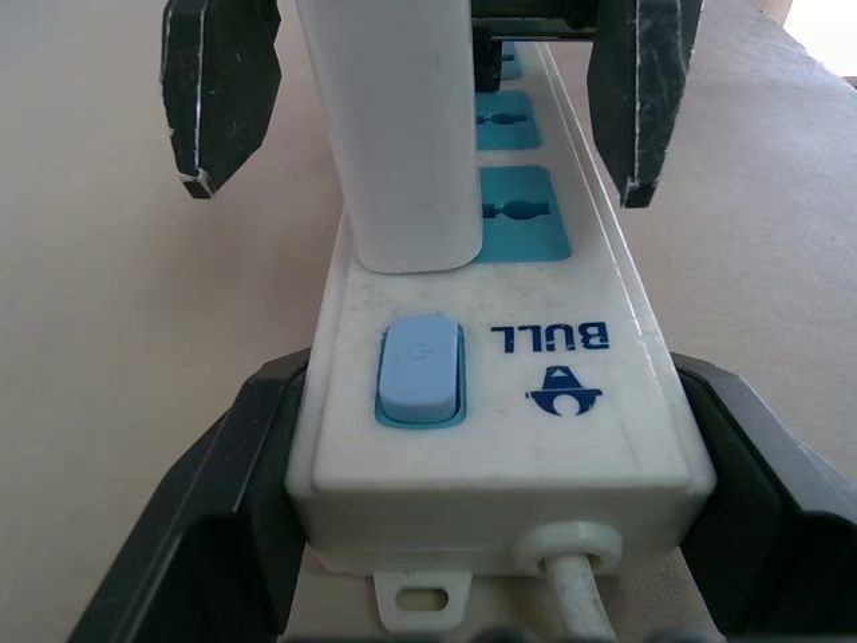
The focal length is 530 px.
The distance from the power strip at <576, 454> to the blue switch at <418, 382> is 2.3 centimetres.
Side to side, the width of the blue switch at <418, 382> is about 1.1 centimetres.
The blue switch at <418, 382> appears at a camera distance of 7.3 centimetres.
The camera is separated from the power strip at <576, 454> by 6.9 centimetres.
